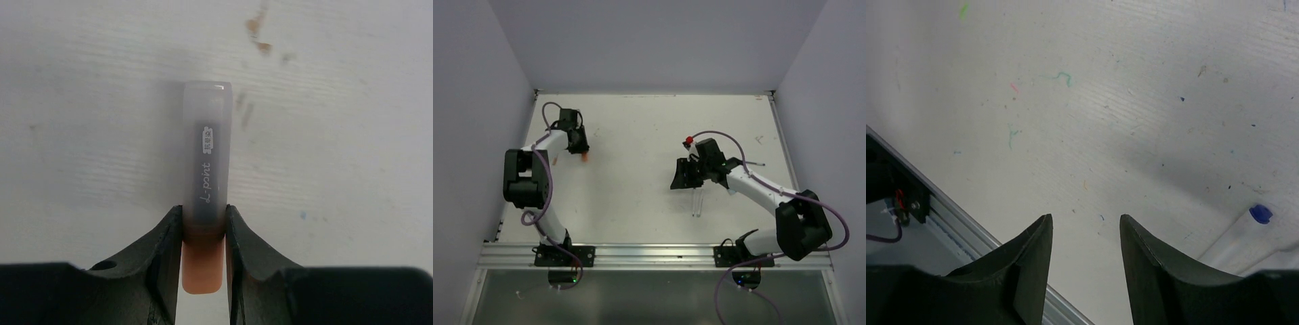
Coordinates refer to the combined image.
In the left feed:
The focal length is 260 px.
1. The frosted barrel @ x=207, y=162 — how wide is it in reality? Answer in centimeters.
Close to 2.1 cm.
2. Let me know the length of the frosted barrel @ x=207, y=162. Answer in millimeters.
It's about 111 mm long.
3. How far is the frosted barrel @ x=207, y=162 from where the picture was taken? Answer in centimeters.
That's 12.7 cm.
